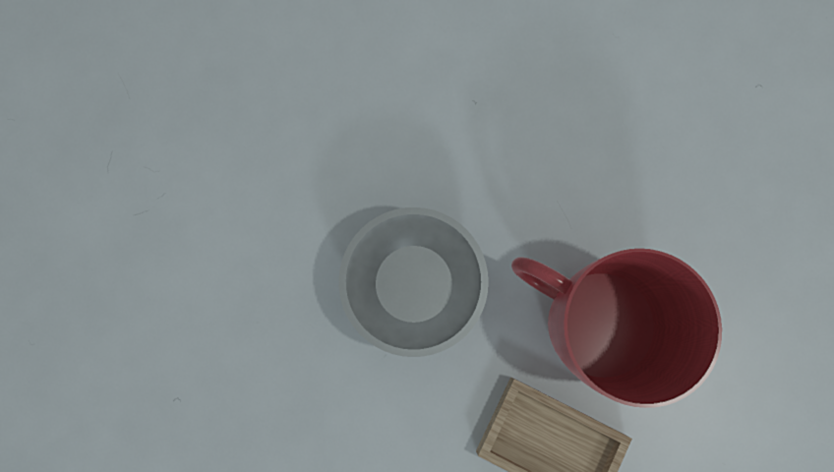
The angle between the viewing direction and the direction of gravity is 7°.
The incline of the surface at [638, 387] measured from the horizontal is 84°.
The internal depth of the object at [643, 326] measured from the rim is 88 millimetres.
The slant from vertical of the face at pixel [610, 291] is 90°.
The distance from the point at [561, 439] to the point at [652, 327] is 108 millimetres.
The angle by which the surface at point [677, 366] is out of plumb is 5°.
